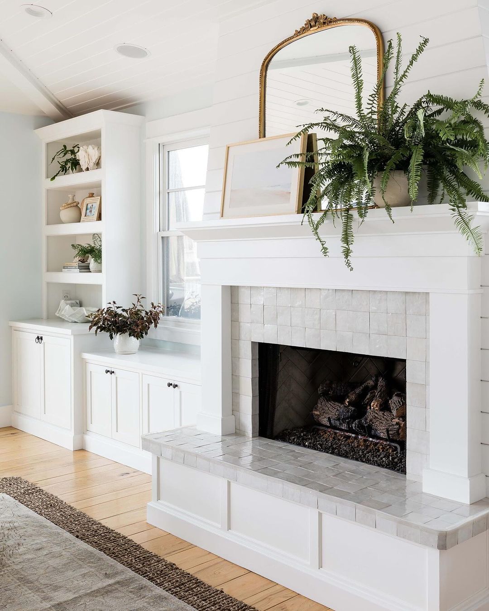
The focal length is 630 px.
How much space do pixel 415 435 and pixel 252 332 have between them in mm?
1019

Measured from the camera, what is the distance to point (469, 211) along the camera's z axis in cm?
220

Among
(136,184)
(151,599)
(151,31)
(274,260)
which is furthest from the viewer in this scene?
(136,184)

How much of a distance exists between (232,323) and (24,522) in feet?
4.87

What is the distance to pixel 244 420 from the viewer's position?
3.30m

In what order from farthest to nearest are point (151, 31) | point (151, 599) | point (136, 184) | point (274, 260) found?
point (136, 184) > point (151, 31) > point (274, 260) > point (151, 599)

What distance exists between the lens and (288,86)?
3002 millimetres

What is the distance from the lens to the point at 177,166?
458 cm

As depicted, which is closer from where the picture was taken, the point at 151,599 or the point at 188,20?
the point at 151,599

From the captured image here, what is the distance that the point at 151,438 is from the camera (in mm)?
3264

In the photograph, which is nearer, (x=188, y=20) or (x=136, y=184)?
(x=188, y=20)

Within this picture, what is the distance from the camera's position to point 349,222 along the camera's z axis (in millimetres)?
2436

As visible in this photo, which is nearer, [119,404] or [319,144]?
[319,144]

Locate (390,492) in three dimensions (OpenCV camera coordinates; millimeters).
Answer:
(570, 727, 2471)

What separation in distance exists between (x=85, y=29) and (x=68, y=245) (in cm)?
212

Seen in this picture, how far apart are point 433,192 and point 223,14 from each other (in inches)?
65.7

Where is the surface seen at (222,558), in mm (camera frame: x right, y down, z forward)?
(-98, 1158, 2902)

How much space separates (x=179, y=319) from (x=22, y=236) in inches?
65.1

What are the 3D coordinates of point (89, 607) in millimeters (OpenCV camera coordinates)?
(-601, 1172, 2461)

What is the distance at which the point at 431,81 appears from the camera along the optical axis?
248cm

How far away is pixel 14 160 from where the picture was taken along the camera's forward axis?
5152mm

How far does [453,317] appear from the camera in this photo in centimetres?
236

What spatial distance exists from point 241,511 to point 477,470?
3.44ft
